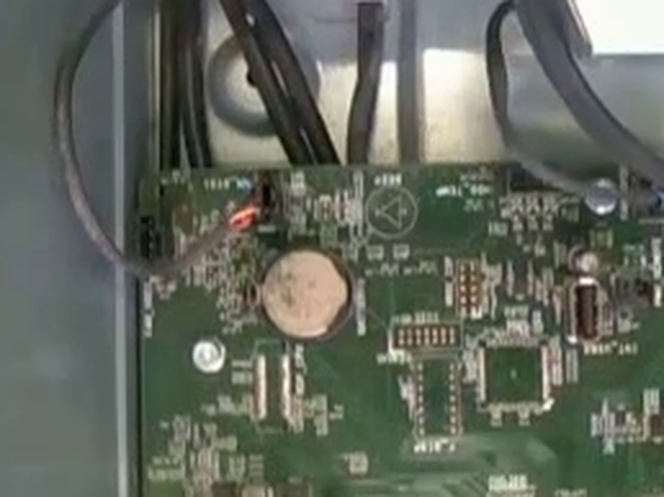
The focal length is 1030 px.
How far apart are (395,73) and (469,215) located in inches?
1.73

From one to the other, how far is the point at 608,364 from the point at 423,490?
5.3 centimetres

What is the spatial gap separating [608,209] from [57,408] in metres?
0.128

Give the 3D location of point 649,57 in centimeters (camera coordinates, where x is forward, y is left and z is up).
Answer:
(16.1, -5.2, 3.1)

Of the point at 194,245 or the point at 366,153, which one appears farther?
the point at 366,153

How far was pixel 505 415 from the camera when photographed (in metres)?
0.241

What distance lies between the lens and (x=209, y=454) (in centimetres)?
25.0

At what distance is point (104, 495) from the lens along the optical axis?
9.32 inches

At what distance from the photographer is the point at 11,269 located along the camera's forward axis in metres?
0.194

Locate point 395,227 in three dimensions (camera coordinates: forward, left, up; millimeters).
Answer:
(245, -15, 5)

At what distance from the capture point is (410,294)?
0.244m

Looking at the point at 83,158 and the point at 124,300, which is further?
the point at 124,300

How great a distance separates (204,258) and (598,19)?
0.124 meters

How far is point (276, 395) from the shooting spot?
0.248m

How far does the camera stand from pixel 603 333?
23.7 cm

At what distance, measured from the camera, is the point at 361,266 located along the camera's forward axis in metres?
0.247

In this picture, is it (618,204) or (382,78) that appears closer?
(618,204)

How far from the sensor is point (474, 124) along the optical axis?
0.839 feet

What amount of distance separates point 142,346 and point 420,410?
0.222ft

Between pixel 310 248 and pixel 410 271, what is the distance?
0.080ft

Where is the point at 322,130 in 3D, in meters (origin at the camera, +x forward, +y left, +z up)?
(0.260, 0.002, 0.030)
